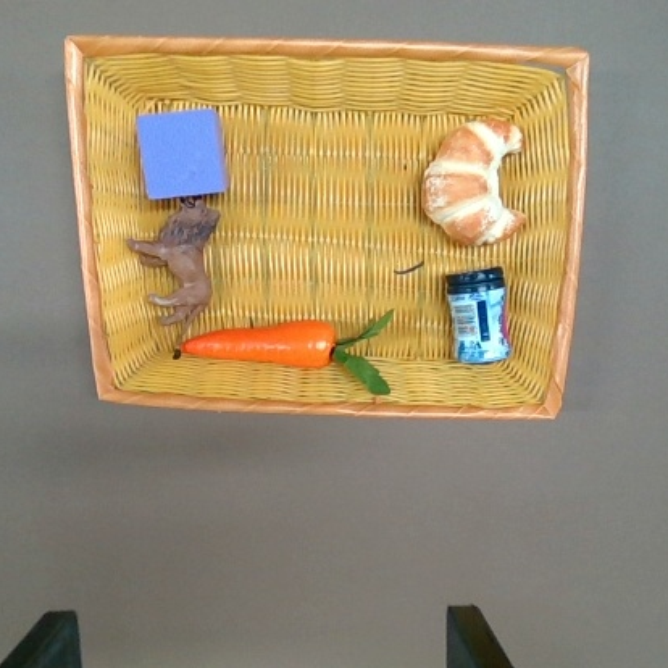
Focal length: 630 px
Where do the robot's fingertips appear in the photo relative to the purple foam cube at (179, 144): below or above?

The robot's fingertips appear below the purple foam cube at (179, 144) in the photo.

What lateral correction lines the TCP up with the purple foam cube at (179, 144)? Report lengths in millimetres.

Looks like 84 mm left.

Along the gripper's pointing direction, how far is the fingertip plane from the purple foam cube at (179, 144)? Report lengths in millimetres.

Looks like 340 mm.

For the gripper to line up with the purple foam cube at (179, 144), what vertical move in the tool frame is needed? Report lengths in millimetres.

Shift 210 mm up to line up.

